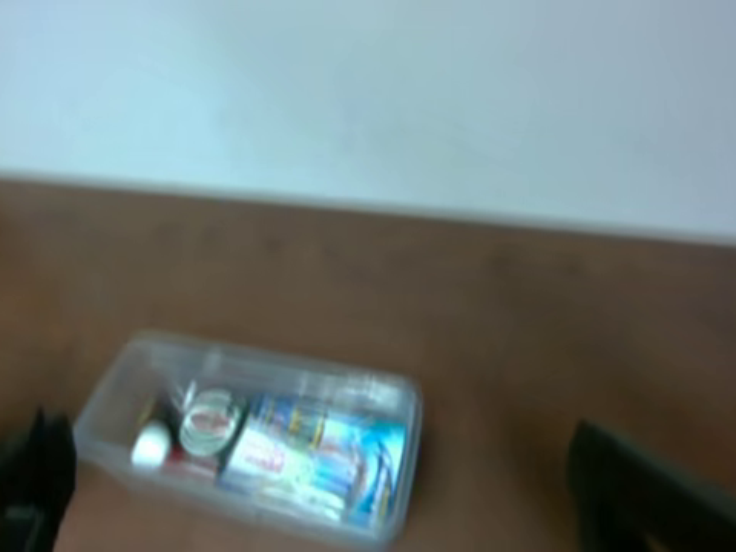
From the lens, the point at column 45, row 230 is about 83.6 cm away.
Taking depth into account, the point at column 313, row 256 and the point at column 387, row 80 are 26.5 cm apart.
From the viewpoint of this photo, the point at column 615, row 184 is 67.3 cm away.
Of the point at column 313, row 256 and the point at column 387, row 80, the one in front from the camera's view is the point at column 387, row 80.
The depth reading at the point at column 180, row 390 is 55.4 cm.
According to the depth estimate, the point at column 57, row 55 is 72.4 cm from the camera.
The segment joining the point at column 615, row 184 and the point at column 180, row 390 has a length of 60.1 cm.
